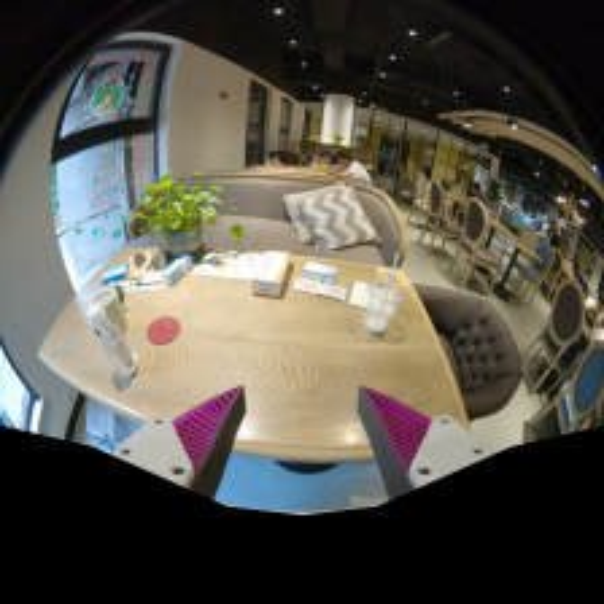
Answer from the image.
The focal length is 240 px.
Weighing the box seen at column 265, row 270 against the grey chair seen at column 481, row 346 for camera distance, the nearer is the box.
The small red coaster seen at column 165, row 330 is at a depth of 48.1 cm.
Of pixel column 338, row 125 and the round wooden table seen at column 270, row 365, the shallower in depth is the round wooden table seen at column 270, row 365.
In terms of distance to the camera, between pixel column 359, row 316 and the patterned cushion seen at column 333, row 217 the larger belongs to the patterned cushion seen at column 333, row 217.
